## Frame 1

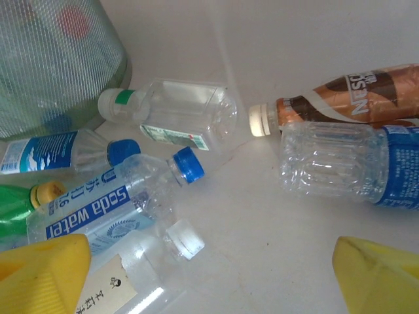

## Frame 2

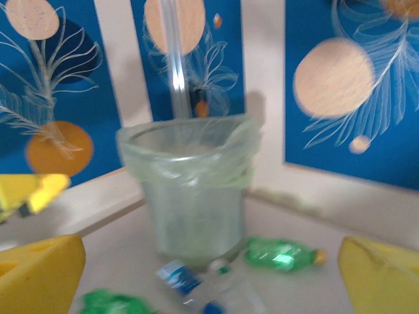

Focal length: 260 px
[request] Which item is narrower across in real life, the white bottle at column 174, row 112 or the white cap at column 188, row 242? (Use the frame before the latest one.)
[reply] the white cap
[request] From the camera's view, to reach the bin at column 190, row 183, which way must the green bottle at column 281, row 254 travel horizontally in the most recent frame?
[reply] left
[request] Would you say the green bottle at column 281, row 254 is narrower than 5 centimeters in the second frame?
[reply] nope
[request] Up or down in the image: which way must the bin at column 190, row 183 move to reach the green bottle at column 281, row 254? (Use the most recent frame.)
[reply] down
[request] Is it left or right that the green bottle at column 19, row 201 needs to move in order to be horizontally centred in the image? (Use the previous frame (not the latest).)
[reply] right
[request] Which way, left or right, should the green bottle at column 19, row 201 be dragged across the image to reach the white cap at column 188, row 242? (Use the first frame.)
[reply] right
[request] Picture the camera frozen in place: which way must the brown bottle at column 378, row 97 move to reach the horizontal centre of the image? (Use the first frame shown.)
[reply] left
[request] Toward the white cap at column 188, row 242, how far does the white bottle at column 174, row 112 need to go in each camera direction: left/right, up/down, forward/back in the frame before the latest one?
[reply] right 1.5 centimeters, down 10.8 centimeters, back 3.9 centimeters
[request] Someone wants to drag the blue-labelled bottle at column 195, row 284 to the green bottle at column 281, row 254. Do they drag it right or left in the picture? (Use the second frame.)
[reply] right
